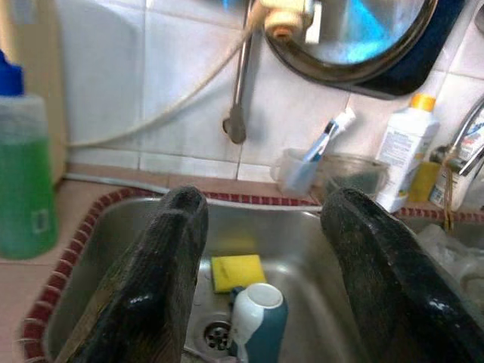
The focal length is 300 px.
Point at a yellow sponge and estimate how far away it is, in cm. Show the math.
Position in the image: (235, 271)
Edges: (211, 276), (262, 268)
Span in pixels = √((262 − 211)² + (276 − 268)²) = 52 px
Actual span ≈ 9.8 cm
Depth = focal length × actual span ÷ span in pixels = 300 × 9.8 ÷ 52 = 56.5 cm
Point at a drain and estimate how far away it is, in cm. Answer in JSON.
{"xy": [215, 332], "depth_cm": 48.9}
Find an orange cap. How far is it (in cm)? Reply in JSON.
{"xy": [423, 102], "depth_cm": 55.1}
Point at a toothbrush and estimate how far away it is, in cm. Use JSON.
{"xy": [321, 144], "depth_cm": 54.4}
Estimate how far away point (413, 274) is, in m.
0.06
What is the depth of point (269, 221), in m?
0.57
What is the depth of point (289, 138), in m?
0.61
